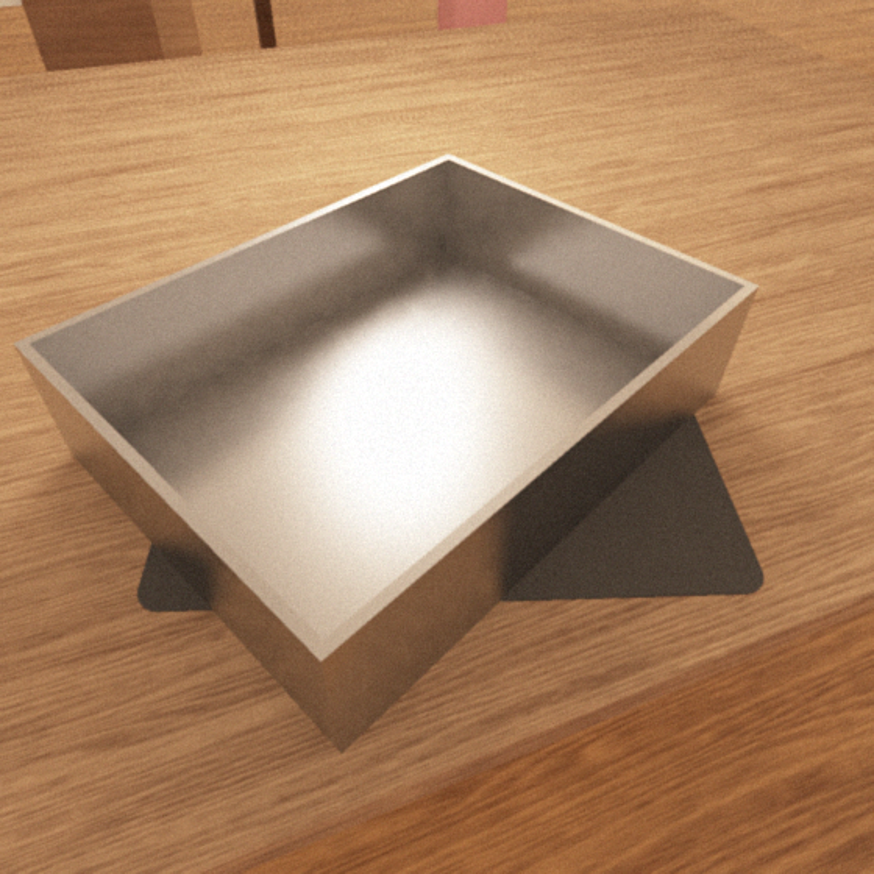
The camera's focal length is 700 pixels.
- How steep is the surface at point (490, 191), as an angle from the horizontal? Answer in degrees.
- about 90 degrees
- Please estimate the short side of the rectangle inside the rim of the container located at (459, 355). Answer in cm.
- about 27.5 centimetres
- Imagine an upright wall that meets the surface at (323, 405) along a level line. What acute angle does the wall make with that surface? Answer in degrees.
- about 90 degrees
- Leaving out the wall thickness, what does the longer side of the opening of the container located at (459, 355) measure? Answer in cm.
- about 36.4 centimetres
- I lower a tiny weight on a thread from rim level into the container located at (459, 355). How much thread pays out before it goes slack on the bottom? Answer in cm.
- about 9.1 centimetres
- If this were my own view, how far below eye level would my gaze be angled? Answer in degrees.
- about 45 degrees
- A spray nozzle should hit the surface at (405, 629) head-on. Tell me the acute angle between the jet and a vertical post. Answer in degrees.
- about 90 degrees
